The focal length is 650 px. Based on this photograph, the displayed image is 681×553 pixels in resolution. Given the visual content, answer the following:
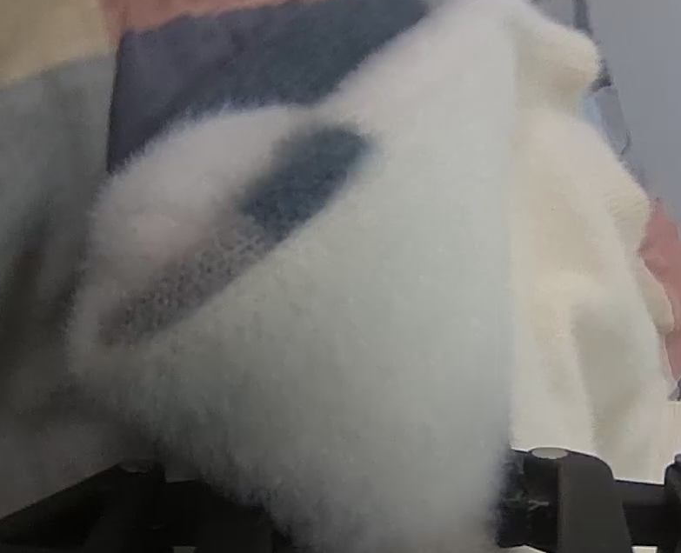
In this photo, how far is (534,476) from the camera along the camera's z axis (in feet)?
0.352

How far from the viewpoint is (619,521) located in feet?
0.261

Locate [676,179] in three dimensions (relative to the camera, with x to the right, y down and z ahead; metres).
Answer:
(0.972, -0.289, 1.725)

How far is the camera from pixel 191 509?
9.1 centimetres

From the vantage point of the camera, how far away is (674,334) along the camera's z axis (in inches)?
28.57

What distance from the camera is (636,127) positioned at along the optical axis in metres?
1.710

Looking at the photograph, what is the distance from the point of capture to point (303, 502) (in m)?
0.091

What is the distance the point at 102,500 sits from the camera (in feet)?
0.296

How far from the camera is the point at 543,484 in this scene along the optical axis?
0.347 ft

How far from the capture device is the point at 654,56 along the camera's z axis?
1590 mm
